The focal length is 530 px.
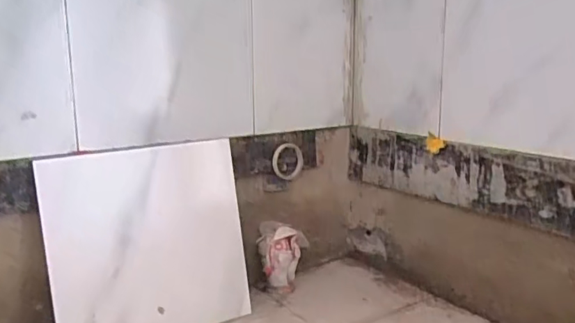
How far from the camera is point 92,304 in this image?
3.622 feet

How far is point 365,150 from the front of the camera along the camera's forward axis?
1348mm

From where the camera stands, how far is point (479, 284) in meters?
1.130

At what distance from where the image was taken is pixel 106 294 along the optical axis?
111.8cm

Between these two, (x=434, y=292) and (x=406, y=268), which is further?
(x=406, y=268)

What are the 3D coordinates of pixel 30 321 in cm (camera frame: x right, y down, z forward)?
(-50.6, 31.6, 104.0)

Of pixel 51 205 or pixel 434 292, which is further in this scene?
pixel 434 292

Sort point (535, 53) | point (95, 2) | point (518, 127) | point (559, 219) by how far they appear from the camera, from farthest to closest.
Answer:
point (95, 2)
point (518, 127)
point (535, 53)
point (559, 219)

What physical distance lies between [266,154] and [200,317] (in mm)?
405

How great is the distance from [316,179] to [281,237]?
0.197 metres

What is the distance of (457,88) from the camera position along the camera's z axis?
1.183 m

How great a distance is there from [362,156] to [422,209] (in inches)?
8.23

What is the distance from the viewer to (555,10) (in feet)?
3.426

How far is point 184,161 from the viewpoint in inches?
44.17

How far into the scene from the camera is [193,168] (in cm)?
114.3

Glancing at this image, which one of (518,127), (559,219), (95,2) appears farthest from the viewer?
(95,2)

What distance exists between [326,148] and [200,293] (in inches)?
18.93

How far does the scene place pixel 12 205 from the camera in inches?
38.55

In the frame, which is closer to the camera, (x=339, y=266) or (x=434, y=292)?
(x=434, y=292)

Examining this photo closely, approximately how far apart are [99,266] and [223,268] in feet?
0.901

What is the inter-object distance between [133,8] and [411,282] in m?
1.092

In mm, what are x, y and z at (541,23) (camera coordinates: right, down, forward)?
(515, -279, 1069)

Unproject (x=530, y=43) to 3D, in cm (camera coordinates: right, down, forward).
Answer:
(51.7, -25.1, 112.4)
